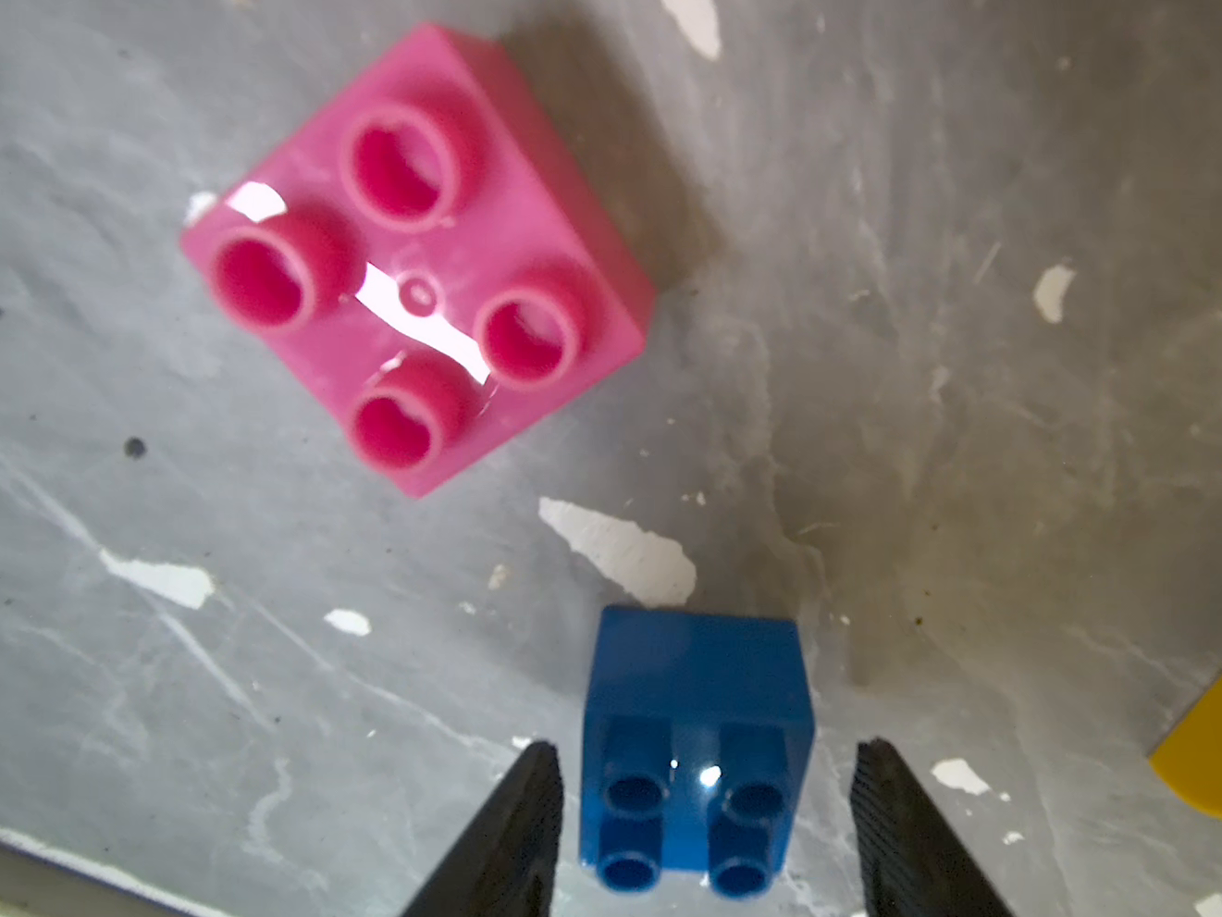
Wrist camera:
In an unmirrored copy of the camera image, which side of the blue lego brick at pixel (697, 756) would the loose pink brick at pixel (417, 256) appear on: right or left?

left

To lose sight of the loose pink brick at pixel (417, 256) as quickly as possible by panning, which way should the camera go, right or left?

right

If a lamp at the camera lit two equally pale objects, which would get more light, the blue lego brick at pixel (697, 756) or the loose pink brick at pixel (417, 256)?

the loose pink brick

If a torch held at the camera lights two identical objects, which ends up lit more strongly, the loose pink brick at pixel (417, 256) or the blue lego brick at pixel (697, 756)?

the loose pink brick

